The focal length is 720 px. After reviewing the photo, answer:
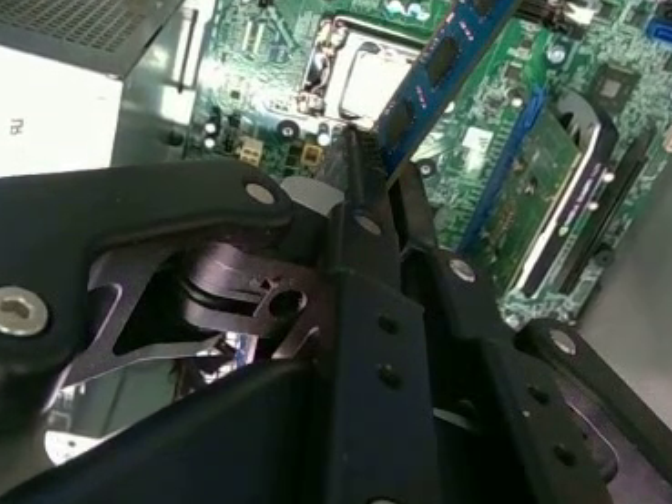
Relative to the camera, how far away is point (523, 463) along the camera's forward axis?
0.279 feet

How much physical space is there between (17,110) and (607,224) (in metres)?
0.300

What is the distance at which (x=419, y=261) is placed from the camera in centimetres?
13.2

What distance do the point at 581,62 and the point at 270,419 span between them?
0.313m

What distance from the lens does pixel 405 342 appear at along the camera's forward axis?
0.322 feet

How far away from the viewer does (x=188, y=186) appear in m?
0.109

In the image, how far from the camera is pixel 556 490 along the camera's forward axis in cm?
8.1

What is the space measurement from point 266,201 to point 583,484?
6.4 centimetres

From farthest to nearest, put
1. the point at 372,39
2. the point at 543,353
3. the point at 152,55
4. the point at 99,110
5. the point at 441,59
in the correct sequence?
the point at 372,39 → the point at 152,55 → the point at 99,110 → the point at 441,59 → the point at 543,353

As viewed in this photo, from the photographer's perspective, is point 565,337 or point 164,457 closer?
point 164,457

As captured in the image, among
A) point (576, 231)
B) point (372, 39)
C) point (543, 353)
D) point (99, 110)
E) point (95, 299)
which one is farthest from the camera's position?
point (576, 231)

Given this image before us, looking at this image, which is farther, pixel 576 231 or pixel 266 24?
pixel 576 231

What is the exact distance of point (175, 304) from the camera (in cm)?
11.7

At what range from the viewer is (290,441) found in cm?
8.1

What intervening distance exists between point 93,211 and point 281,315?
4.0cm

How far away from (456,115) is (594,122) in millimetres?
81

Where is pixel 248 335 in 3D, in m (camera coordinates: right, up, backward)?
(-0.016, -0.015, -0.130)

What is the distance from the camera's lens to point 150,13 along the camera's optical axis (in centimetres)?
26.5

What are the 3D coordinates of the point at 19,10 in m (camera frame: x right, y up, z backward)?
(-0.103, 0.079, -0.229)

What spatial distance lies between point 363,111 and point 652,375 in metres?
0.191

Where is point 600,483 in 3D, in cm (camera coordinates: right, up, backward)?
(3.1, -2.7, -8.7)

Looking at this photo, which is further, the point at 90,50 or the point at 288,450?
the point at 90,50

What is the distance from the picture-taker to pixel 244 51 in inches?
13.60
